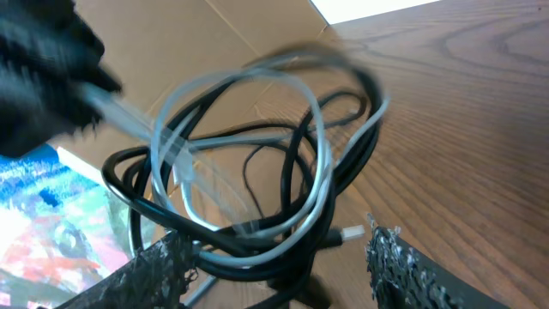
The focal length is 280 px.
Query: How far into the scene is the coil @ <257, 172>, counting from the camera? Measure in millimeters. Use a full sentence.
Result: Relative to the camera, the coil @ <257, 172> sits at a depth of 539 millimeters.
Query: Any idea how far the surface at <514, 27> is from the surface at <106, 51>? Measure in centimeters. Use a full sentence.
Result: The actual distance between the surface at <514, 27> and the surface at <106, 51> is close to 84.2 centimeters.
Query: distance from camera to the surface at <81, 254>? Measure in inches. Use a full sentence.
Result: The z-distance from the camera to the surface at <81, 254> is 36.4 inches.
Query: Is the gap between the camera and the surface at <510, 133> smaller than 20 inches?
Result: Yes
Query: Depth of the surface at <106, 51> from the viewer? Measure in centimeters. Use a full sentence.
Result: The surface at <106, 51> has a depth from the camera of 73.8 centimeters.
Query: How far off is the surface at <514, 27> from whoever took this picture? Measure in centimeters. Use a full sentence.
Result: Relative to the camera, the surface at <514, 27> sits at a depth of 30.5 centimeters.
